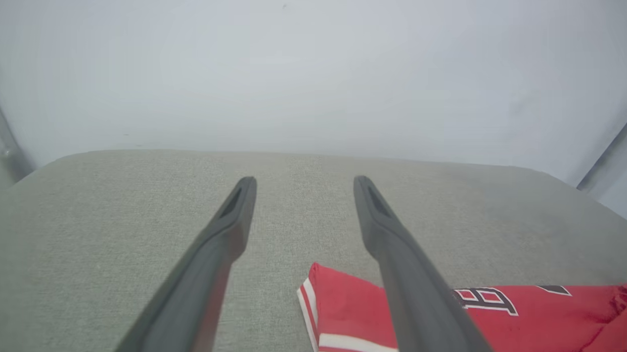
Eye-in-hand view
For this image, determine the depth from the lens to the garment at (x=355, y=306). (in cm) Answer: 22.0
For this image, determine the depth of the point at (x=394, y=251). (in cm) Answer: 7.0
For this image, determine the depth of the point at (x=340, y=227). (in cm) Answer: 32.2
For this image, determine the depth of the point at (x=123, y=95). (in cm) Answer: 56.2
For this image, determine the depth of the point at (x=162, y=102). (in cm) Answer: 58.3
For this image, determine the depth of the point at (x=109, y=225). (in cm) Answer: 27.9
